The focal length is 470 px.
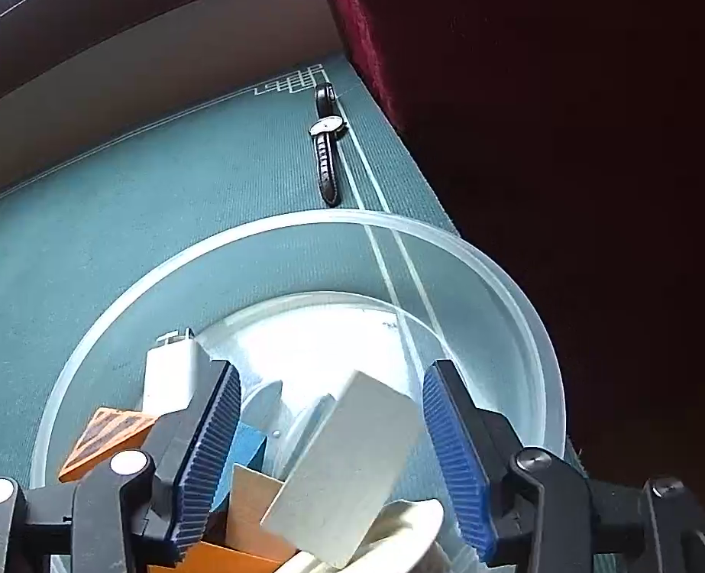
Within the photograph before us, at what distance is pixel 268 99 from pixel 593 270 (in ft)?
1.39

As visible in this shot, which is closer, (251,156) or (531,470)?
(531,470)

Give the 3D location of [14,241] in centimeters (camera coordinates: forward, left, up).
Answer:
(41.1, 36.4, 4.1)

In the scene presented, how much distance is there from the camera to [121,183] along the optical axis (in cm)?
42.6

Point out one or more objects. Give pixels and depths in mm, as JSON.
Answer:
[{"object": "watch", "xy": [326, 139], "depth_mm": 349}, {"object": "white block", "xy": [343, 467], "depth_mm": 120}]

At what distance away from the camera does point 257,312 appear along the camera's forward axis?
0.25m

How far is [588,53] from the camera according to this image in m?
0.35

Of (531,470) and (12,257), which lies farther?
(12,257)

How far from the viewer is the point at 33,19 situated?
17.82 inches

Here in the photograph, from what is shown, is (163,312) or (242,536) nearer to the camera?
(242,536)

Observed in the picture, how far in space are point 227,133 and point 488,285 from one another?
0.35 m

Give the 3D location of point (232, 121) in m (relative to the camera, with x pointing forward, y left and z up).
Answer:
(0.459, 0.125, 0.171)

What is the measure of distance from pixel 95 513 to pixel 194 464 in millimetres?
23

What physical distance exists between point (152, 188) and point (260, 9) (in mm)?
293

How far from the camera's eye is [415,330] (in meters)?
0.22

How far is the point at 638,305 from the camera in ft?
1.85

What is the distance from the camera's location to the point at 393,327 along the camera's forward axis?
0.23 m

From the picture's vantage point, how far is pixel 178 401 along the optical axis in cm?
19.2
